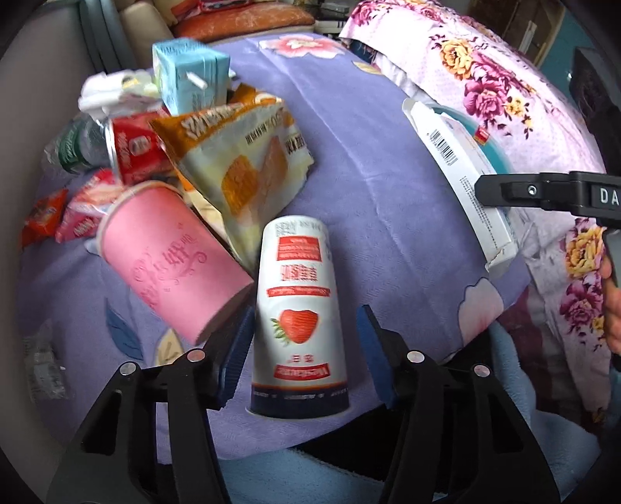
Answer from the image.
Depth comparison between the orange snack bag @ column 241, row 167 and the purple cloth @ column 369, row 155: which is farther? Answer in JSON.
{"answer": "purple cloth"}
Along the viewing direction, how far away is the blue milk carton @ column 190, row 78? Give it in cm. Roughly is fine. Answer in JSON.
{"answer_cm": 10}
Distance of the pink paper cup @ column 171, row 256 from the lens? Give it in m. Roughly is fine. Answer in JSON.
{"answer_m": 0.11}
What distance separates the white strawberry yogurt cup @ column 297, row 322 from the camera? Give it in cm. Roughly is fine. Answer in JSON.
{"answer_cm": 11}
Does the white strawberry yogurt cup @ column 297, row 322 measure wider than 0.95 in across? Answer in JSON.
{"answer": true}
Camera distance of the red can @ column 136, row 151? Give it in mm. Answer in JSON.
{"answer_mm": 122}
